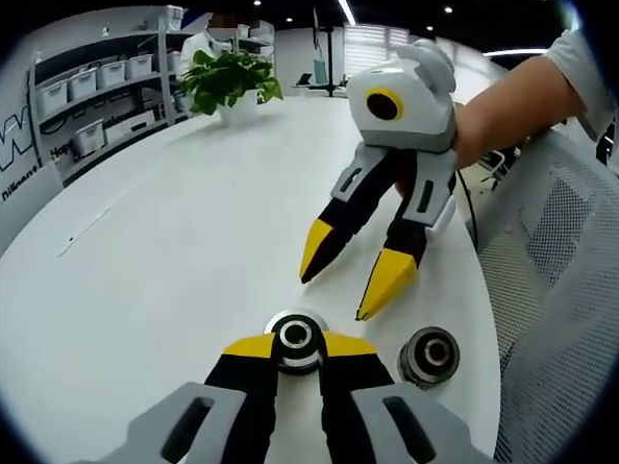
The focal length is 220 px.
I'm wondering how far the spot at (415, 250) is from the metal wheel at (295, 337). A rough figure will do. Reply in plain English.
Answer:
distance from the metal wheel at (295, 337) to the spot at (415, 250) is roughly 0.09m
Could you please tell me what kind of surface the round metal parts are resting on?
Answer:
A smooth white tabletop
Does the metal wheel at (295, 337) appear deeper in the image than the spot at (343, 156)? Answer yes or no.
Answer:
No
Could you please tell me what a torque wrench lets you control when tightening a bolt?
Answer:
How much torque is applied
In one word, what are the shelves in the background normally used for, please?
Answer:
Storage
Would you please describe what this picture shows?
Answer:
Two grippers with yellow-tipped black fingers are over a white table, one of them at a round metal part while another metal part sits nearby, with a potted plant and storage shelves in the background.
